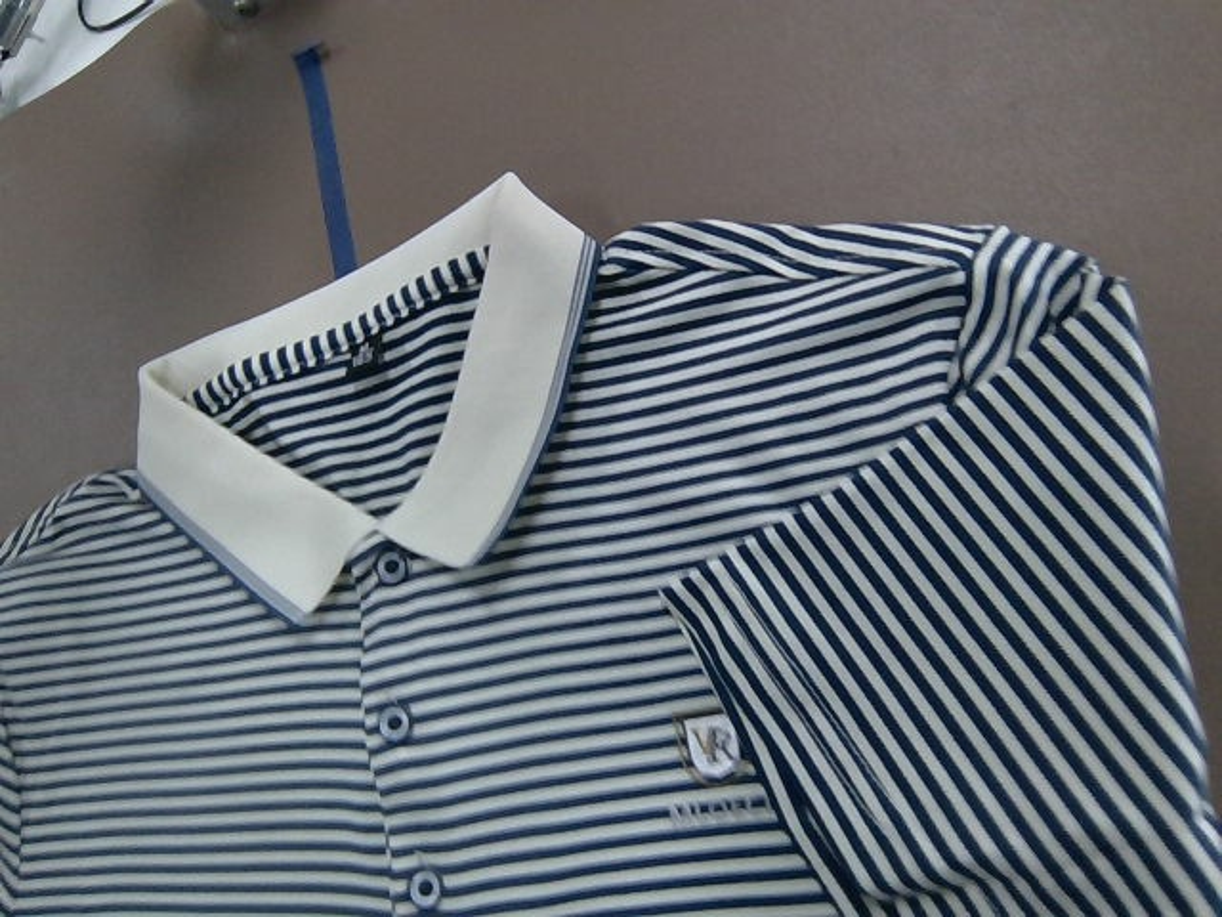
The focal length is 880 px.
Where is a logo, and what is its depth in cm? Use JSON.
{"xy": [711, 753], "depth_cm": 24.9}
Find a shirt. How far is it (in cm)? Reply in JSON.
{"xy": [697, 564], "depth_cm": 25.9}
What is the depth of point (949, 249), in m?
0.247
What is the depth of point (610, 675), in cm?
26.1
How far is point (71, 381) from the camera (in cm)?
36.6
